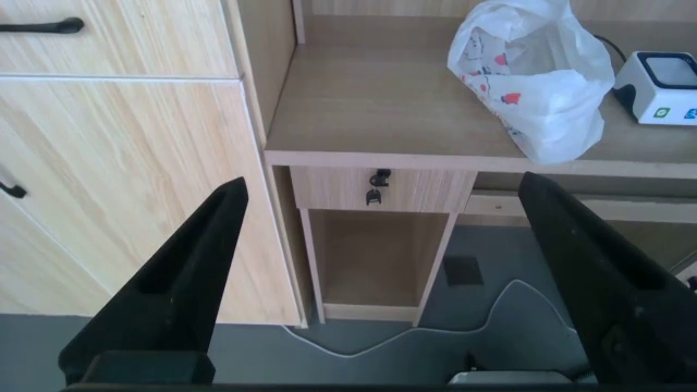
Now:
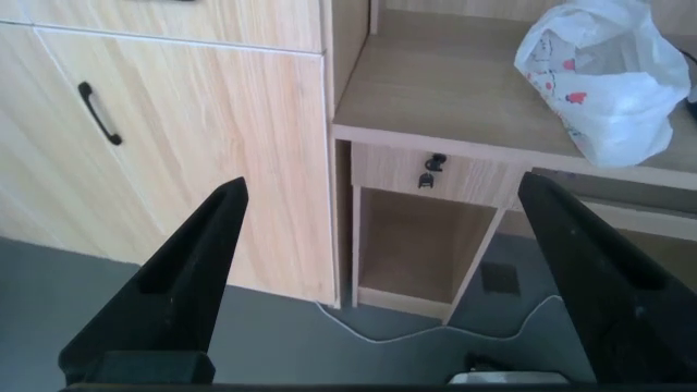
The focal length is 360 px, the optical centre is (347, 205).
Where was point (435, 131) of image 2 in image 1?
[375, 145]
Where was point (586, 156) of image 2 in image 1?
[527, 155]
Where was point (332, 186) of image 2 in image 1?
[277, 212]
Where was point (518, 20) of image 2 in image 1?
[447, 16]
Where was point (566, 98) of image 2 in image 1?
[502, 99]
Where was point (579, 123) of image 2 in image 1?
[517, 123]
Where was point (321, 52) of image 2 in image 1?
[239, 77]
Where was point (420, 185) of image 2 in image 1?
[368, 202]
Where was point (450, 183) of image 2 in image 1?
[398, 196]
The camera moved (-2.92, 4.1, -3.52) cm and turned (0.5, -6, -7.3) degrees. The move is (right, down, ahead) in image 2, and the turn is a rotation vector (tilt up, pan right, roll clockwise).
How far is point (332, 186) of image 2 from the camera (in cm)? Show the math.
Same point in image 1: (277, 212)
Lens distortion: small
With the camera's turn undone = (277, 212) rotated by (-0.5, 6, 7.3) degrees = (315, 209)
Shift in y = 209 - 186 = 23 px
Pixels from centre = 209 - 205 = 4 px
Depth = (focal length * move down - pixels from centre * move ahead) / shift = (360 * 4.1 - 4 * (-3.52)) / 23 = (1476 - (-14.08)) / 23 = 1490.08 / 23 = 64.8 cm
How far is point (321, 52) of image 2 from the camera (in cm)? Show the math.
Same point in image 1: (239, 77)
Lens distortion: small
With the camera's turn undone = (239, 77) rotated by (-0.5, 6, 7.3) degrees = (295, 73)
Shift in x = 295 - 321 = -26 px
Pixels from centre = 295 - 347 = -52 px
Depth = (focal length * move right - pixels from centre * move ahead) / shift = (360 * (-2.92) - (-52) * (-3.52)) / (-26) = (-1051.2 - 183.04) / (-26) = -1234.24 / (-26) = 47.5 cm
